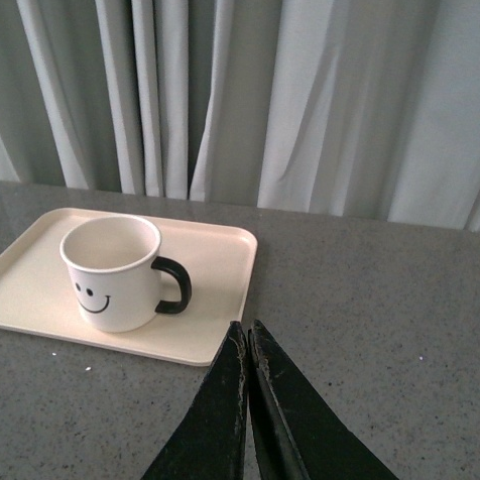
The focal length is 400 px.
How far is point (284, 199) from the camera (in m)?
0.590
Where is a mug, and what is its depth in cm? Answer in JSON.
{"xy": [109, 253], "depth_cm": 43.4}
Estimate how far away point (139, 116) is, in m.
0.579
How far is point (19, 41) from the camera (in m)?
0.567
